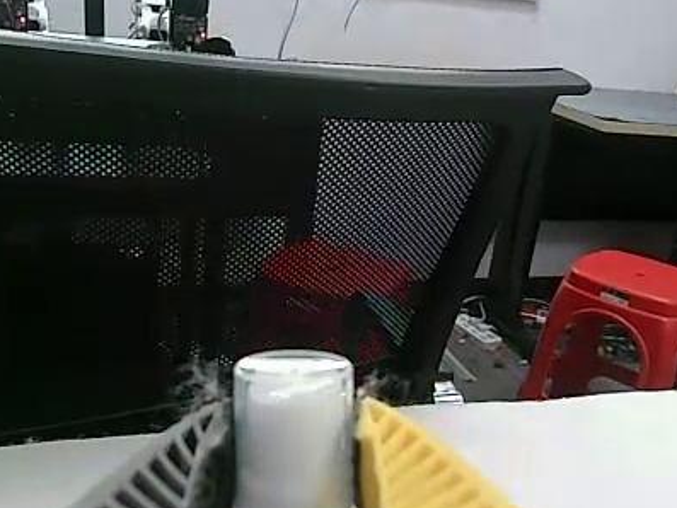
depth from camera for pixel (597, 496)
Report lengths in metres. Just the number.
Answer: 0.40
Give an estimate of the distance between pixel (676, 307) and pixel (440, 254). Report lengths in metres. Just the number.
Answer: 1.19
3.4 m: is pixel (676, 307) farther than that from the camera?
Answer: Nope.
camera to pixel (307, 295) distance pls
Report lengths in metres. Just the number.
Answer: 0.56
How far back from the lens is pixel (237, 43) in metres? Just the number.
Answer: 2.04
